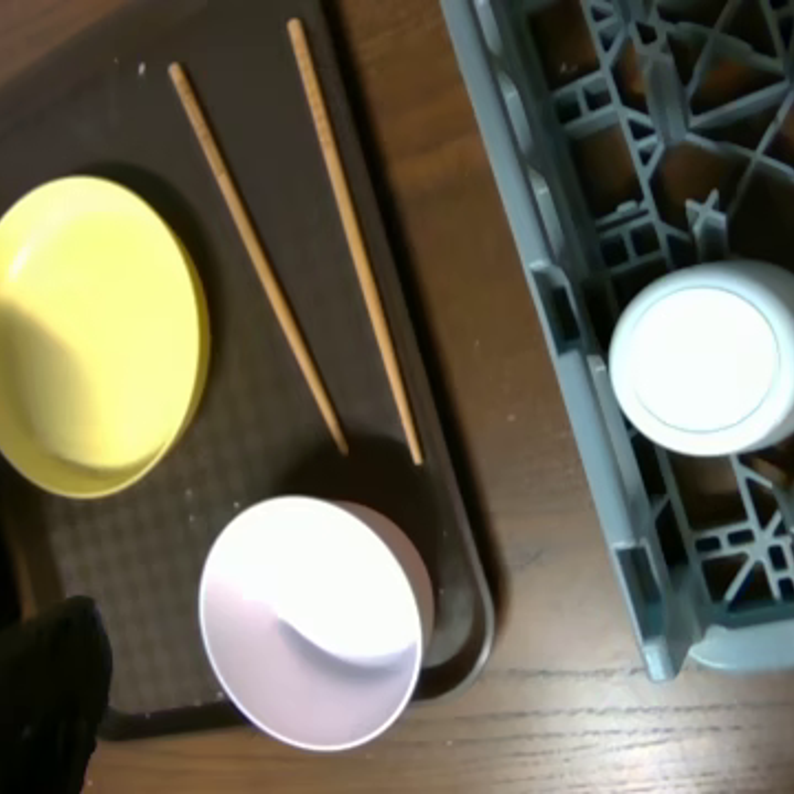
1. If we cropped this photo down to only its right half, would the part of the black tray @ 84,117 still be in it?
no
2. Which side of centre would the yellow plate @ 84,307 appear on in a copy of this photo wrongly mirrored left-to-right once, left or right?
right
